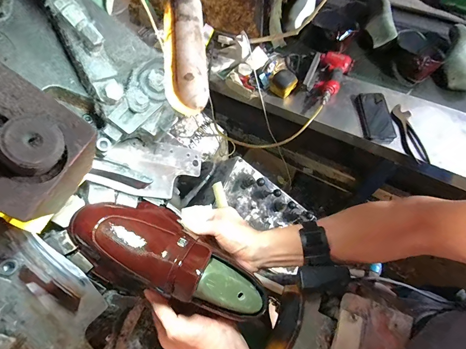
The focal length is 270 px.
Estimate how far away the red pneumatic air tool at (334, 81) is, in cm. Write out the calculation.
Edges: (349, 55), (321, 104)
Actual size parallel to the image plane ≈ 18.5 cm
Size in the image = sqrt((349 - 321)^2 + (104 - 55)^2) = 56 px
Depth = focal length * actual size / size in the image = 270 * 18.5 / 56 = 89.2 cm
